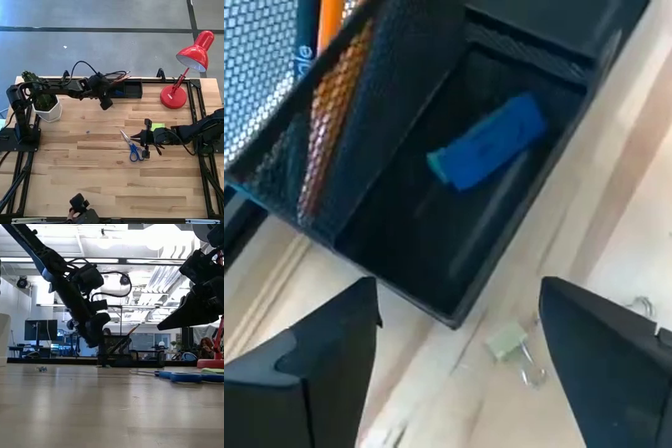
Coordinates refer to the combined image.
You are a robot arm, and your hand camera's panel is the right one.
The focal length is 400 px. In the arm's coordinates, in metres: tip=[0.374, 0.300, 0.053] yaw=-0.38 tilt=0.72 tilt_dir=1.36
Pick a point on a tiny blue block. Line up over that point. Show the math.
Tiny blue block: pixel (487, 141)
Where the gripper would land: (477, 325)
Offset right in the picture ≈ 0.007 m
Offset up in the picture ≈ 0.078 m
Picture right, in the arm's axes = (cos(yaw), sin(yaw)) = (cos(-0.38), sin(-0.38)) = (0.929, -0.371)
Picture up, in the arm's axes = (-sin(yaw), cos(yaw)) = (0.371, 0.929)
Move = offset right × picture right + offset up × picture up = 0.007 × (0.929, -0.371) + 0.078 × (0.371, 0.929) = (0.035, 0.070) m
Goal = tip + move = (0.374, 0.300) + (0.035, 0.070) = (0.409, 0.370) m
Distance to move = √(0.035² + 0.070²) = 0.078 m
Lined up to begin with (within 0.02 m)? 0.078 ≥ 0.02, so no
